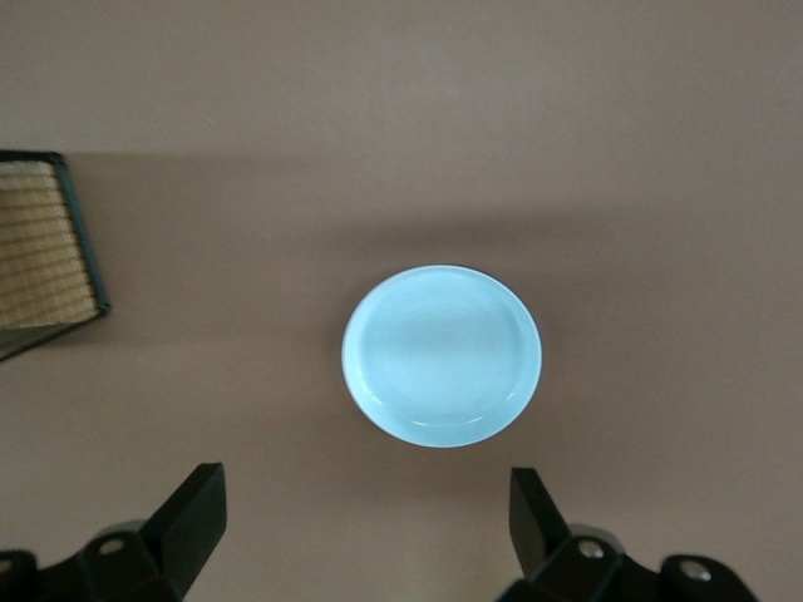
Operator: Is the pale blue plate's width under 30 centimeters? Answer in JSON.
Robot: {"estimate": true}
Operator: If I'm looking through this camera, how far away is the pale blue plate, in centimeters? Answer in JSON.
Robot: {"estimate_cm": 47.0}
